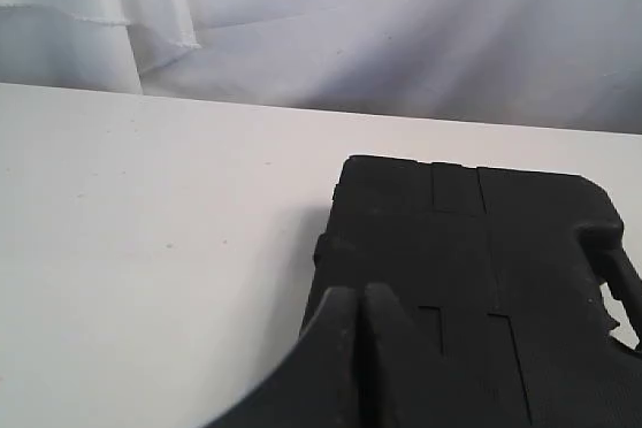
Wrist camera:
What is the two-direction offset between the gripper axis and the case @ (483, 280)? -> 7.4cm to the right, then 8.8cm down
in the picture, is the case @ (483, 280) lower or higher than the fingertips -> higher
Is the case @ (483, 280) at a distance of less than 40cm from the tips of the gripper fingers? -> yes
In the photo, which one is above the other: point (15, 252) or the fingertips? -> point (15, 252)
